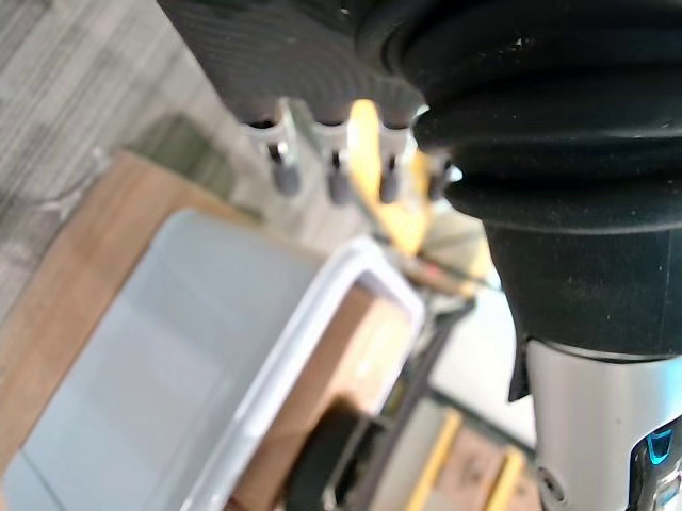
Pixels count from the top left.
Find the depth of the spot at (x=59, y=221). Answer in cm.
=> 49.0 cm
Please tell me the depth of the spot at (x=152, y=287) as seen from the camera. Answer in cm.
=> 39.2 cm
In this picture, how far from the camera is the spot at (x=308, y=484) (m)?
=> 0.315 m
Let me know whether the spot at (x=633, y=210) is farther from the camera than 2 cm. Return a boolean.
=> true
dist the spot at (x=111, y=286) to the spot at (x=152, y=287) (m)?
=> 0.075 m
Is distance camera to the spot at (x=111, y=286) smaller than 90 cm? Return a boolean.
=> true
